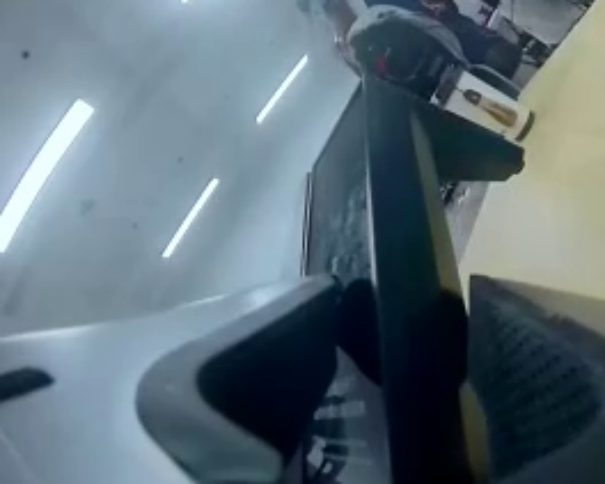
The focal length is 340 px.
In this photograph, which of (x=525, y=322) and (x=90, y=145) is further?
(x=90, y=145)

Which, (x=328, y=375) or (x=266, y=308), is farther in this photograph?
(x=328, y=375)

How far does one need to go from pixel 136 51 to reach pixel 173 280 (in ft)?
11.89

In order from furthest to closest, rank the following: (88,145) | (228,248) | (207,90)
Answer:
(228,248) → (207,90) → (88,145)

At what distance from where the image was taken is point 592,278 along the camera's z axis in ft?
0.78

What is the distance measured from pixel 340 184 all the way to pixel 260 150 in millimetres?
5384

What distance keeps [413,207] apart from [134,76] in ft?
13.18

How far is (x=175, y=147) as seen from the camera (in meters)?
4.56

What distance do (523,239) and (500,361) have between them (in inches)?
15.71

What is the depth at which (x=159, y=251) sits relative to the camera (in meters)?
5.48

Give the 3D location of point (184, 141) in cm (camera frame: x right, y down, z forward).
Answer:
(-160.7, -124.4, 458.5)

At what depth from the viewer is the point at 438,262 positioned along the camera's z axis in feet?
0.34

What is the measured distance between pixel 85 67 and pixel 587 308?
3.83 meters

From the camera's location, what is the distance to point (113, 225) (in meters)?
4.72

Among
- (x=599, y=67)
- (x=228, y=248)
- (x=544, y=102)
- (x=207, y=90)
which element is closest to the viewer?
(x=599, y=67)

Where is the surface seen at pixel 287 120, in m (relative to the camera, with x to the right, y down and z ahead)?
(-0.278, -1.791, 5.120)

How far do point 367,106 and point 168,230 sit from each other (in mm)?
5622

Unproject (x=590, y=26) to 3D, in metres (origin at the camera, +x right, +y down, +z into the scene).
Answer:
(0.470, -0.328, 0.362)

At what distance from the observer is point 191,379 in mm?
66

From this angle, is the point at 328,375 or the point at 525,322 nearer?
the point at 525,322

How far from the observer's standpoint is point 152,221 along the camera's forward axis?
5.16 metres

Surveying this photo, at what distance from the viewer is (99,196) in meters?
4.18

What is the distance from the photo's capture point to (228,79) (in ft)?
13.94
